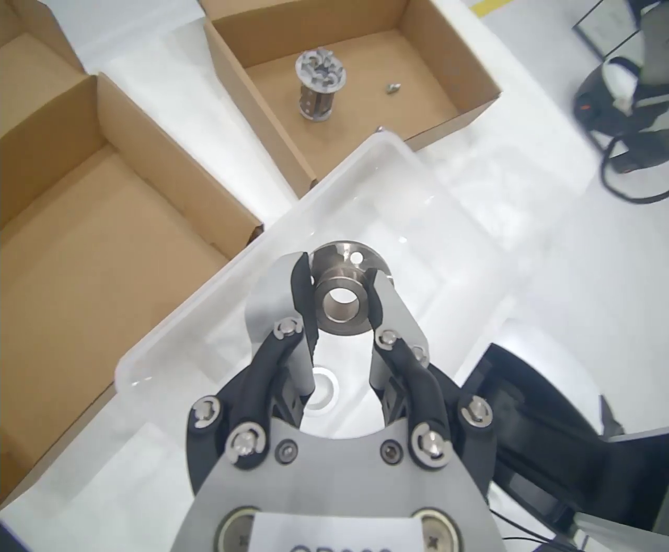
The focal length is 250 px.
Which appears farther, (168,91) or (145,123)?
(168,91)

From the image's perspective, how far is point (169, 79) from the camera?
286 millimetres

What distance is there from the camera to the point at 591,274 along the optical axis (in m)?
0.799

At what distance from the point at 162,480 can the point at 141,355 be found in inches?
6.87

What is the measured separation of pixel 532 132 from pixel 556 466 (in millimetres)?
768

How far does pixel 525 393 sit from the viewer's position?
665mm

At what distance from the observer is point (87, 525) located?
21.0cm

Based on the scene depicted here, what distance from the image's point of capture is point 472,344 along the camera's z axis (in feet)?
0.752

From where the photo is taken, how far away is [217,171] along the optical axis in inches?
11.30

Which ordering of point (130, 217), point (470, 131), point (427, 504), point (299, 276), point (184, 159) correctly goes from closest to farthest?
point (427, 504) → point (299, 276) → point (184, 159) → point (130, 217) → point (470, 131)

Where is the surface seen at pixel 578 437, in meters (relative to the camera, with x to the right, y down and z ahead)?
(0.615, 0.393, 0.555)

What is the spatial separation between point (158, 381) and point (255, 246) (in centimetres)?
12.5

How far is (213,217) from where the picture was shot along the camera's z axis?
0.781 ft

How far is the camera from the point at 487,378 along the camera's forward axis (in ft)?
2.278

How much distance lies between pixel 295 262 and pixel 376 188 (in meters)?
0.231

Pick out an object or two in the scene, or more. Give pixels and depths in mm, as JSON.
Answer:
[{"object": "flanged bushing", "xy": [338, 255], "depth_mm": 136}]

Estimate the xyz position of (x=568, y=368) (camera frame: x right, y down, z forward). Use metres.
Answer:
(0.684, 0.258, 0.669)

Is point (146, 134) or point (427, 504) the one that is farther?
point (146, 134)
